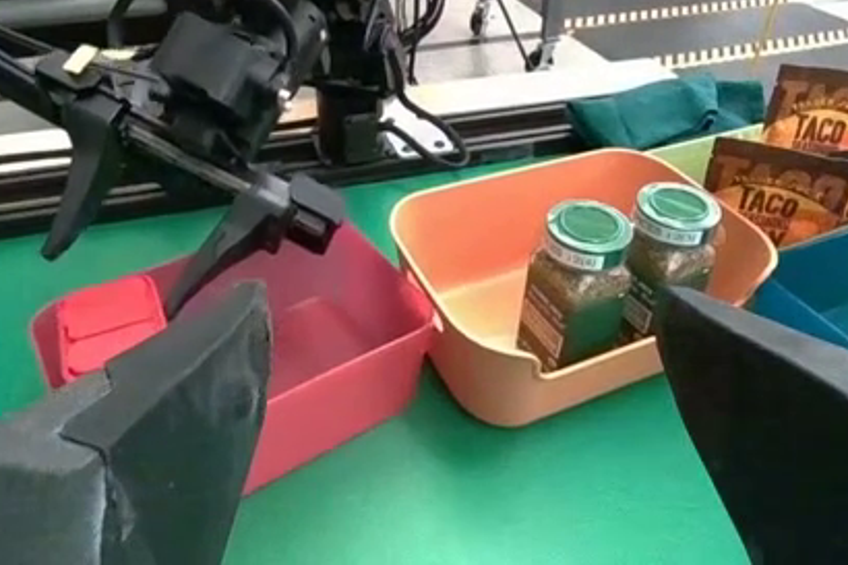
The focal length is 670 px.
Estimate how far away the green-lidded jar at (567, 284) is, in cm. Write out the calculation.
Real span ≈ 4.9 cm
Edges: (528, 279), (622, 293)
Span in the image = √((622 − 528)² + (293 − 279)²) = 95 px
Distance = focal length × real span / span in the image = 670 × 4.9 / 95 = 34.6 cm
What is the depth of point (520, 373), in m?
0.33
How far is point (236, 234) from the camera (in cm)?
34.2
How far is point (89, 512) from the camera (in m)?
0.06
